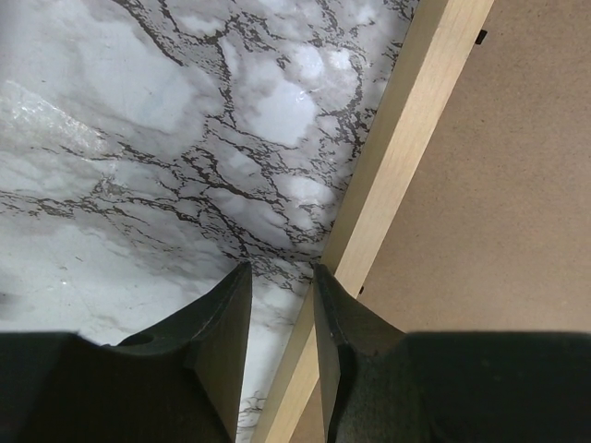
Need depth of the surface at (1, 309) from the camera.
Around 13.1 cm.

Is the surface at (565, 174) less than 30 cm out from the lens?
yes

the depth at the surface at (390, 194)?
13.4 cm.

Given the surface at (21, 289) and the surface at (159, 25), return the one farther from the camera.
The surface at (21, 289) is farther.

What distance is the surface at (102, 102) from the camera at?
About 10.6 cm from the camera.

Work out how far the surface at (507, 224) is from the camera's viewpoint.
It's about 17.4 cm away.

Next, the distance between the surface at (159, 25) and the surface at (1, 309).
11.5 cm

How far do you reckon the surface at (390, 194) is from the surface at (21, 289)?
About 13.8 cm apart.

